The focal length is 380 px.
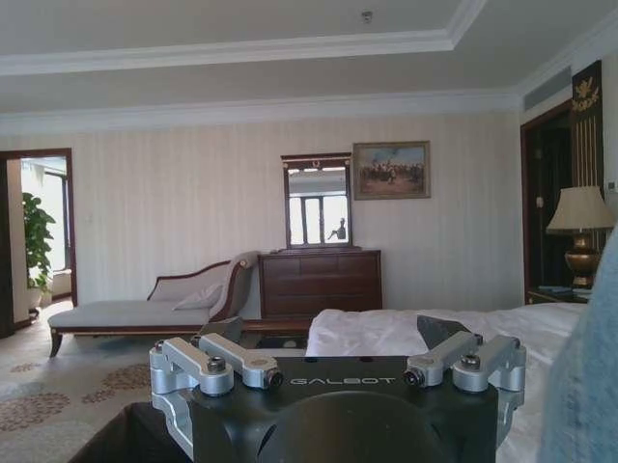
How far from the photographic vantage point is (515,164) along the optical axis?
3.899 m

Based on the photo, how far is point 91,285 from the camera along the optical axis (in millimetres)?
3982

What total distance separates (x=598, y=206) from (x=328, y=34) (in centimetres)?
226.7

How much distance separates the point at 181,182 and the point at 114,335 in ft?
5.529

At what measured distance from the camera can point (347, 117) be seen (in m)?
3.933

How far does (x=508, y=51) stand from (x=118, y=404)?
12.658 feet

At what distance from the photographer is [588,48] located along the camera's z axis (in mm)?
2842

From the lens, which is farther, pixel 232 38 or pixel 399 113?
pixel 399 113

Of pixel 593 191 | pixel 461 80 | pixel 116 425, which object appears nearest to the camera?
pixel 116 425

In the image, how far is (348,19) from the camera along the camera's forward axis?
2.722 meters

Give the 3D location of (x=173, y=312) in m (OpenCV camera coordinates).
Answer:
(-1.191, 0.654, 3.326)

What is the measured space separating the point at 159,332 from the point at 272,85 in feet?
7.962

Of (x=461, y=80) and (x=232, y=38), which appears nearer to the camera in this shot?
(x=232, y=38)

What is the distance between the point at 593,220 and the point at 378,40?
2.013m

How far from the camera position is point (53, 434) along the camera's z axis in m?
2.025

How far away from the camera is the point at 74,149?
13.025 feet

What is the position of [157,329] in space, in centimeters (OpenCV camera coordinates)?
(-129.3, 78.6, 323.8)

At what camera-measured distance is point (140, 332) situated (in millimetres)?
3272

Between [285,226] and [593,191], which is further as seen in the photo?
[285,226]

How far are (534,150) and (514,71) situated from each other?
818mm

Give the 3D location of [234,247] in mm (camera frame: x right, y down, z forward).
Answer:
(-786, 105, 3983)

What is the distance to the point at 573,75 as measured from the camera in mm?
2993

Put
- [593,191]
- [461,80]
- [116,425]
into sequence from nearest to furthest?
[116,425], [593,191], [461,80]
